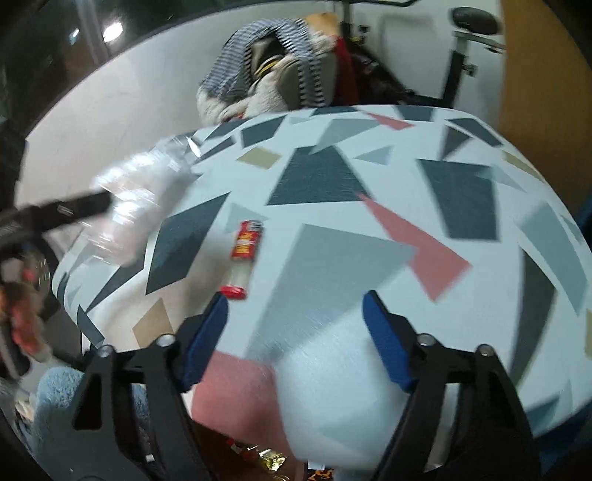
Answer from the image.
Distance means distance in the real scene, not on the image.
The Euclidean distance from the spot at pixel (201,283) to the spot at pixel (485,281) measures 256 mm.
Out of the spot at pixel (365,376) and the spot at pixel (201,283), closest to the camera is the spot at pixel (365,376).
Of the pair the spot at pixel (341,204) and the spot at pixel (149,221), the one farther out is the spot at pixel (341,204).
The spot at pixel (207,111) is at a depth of 838 mm.
